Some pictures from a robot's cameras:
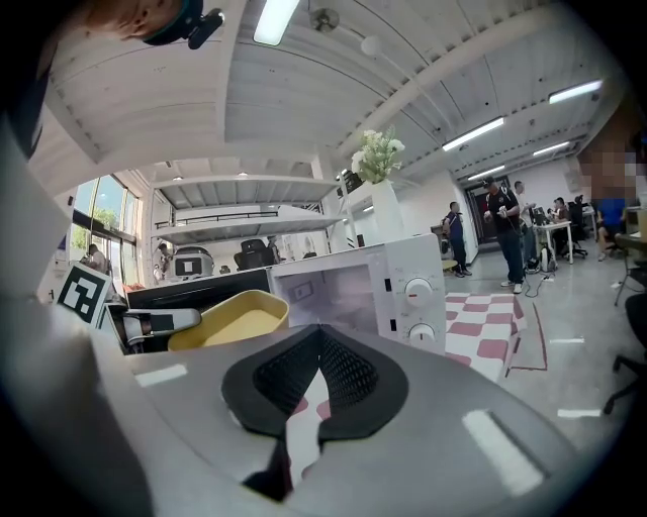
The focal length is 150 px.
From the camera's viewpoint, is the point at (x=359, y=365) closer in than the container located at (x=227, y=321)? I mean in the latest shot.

yes

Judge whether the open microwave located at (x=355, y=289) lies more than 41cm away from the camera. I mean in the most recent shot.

yes

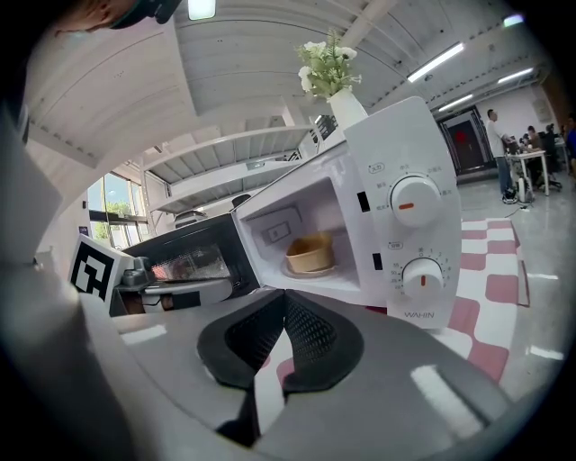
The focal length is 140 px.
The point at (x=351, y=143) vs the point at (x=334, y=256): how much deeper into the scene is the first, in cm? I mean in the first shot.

182.1cm

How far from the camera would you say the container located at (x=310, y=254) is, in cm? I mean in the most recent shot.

27.7cm

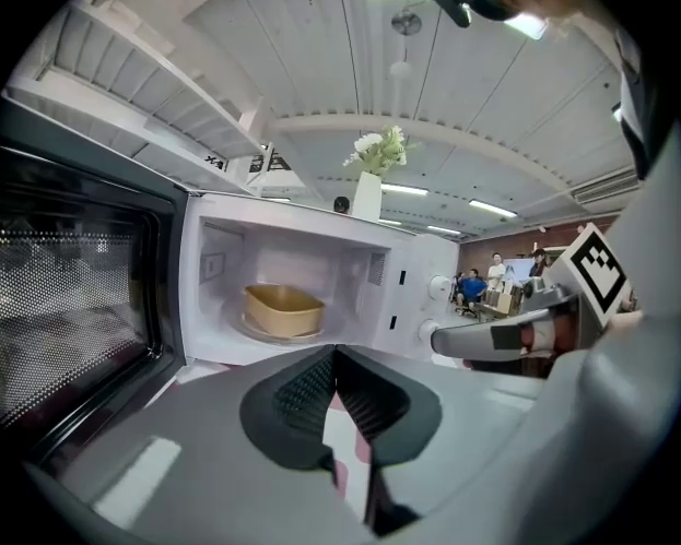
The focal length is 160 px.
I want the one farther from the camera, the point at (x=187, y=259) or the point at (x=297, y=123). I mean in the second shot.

the point at (x=297, y=123)

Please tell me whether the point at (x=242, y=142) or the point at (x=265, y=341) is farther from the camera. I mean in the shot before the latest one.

the point at (x=242, y=142)

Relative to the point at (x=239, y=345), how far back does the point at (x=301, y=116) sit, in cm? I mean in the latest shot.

152.3cm

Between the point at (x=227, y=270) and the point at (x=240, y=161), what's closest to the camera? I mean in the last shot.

the point at (x=227, y=270)

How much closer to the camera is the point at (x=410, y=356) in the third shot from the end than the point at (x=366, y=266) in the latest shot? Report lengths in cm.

26.1cm

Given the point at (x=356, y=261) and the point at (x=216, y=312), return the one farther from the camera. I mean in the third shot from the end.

the point at (x=356, y=261)

